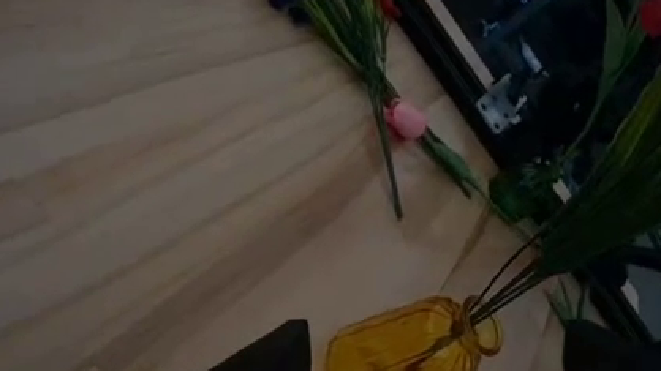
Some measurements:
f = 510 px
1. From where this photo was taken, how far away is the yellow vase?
30.9 cm
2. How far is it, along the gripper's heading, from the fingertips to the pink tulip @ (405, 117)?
44.0 cm
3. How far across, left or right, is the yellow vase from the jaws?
left 0.3 cm
